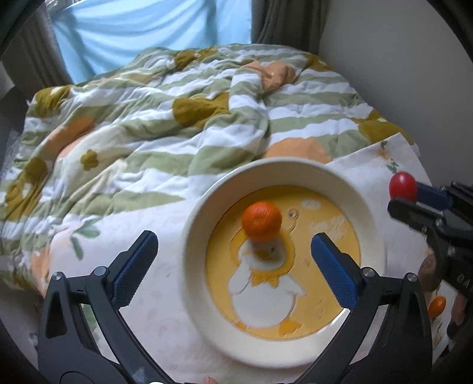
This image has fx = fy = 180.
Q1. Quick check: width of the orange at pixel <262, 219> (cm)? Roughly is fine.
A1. Just about 3 cm.

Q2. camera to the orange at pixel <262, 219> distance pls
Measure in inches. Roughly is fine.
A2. Depth: 6 in.

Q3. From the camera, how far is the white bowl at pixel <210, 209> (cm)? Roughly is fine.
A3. Roughly 16 cm.

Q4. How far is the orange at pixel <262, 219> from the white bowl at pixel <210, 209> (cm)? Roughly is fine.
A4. Roughly 5 cm.

